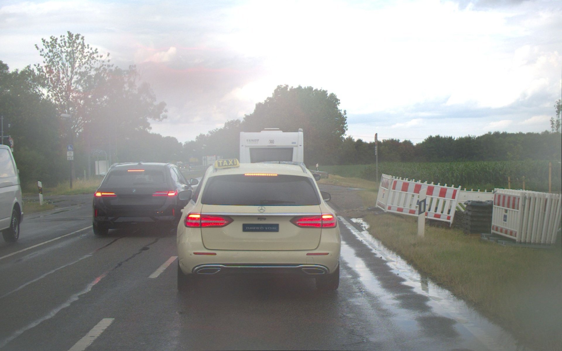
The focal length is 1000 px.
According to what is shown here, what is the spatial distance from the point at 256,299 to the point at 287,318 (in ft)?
2.36

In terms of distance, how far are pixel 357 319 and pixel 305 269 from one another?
85cm

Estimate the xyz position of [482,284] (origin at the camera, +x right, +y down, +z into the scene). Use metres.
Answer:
(2.28, 1.25, 11.21)

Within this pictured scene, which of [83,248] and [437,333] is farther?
[83,248]

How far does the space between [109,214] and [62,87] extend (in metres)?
58.3

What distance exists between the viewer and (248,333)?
8.79 m

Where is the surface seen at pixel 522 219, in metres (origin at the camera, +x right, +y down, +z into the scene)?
(4.99, 0.98, 20.62)

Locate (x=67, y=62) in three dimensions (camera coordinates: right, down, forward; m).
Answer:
(-16.55, -8.52, 78.28)

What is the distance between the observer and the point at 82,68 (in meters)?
79.3

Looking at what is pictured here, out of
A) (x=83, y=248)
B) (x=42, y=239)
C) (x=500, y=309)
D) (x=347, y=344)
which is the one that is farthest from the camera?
(x=42, y=239)

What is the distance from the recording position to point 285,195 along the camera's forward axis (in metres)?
10.5

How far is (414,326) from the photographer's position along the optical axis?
9117 mm

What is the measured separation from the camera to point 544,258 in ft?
55.8

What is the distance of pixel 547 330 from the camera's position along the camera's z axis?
832 centimetres

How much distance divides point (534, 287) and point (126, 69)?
69.0 metres

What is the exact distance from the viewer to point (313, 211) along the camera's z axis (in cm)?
1050

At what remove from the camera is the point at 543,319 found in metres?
8.80

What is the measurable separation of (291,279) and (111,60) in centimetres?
6868

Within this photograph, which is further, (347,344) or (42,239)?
(42,239)

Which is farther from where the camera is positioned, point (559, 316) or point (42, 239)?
point (42, 239)

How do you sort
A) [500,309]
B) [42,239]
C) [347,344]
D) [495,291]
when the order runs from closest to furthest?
[347,344] < [500,309] < [495,291] < [42,239]

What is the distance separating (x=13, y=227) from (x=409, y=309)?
1071 centimetres

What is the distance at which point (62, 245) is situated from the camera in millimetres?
18401
